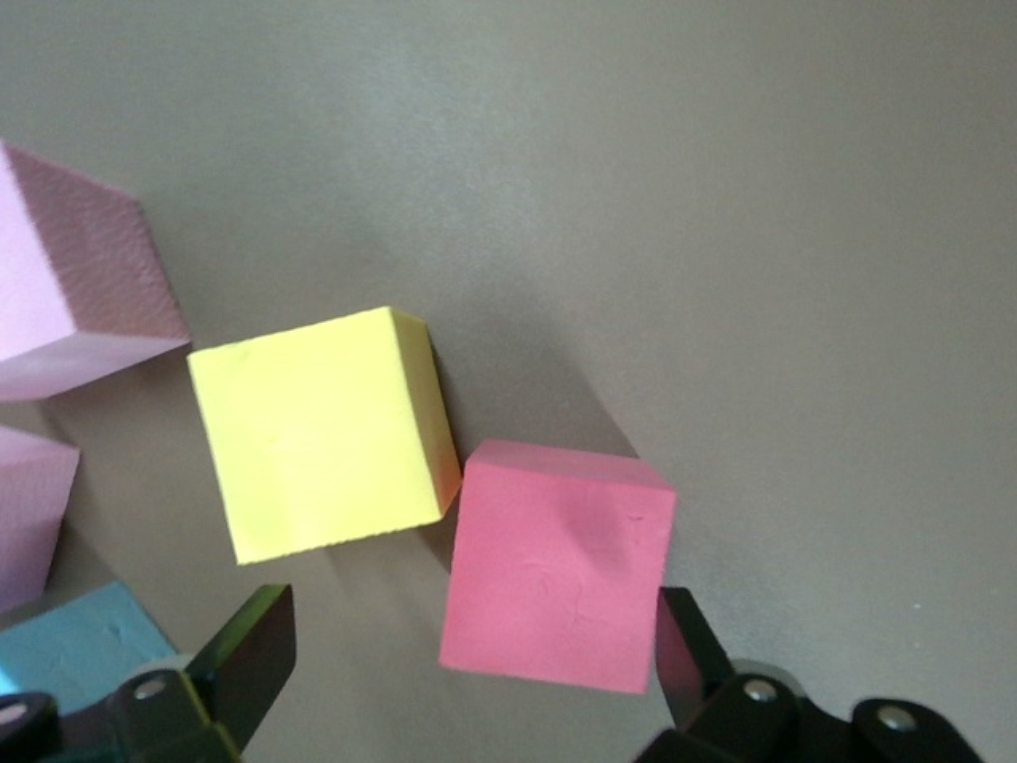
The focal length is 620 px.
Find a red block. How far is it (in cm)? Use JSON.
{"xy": [556, 565], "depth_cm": 17.3}
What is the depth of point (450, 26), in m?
0.227
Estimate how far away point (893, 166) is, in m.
0.223
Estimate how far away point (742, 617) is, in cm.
23.1
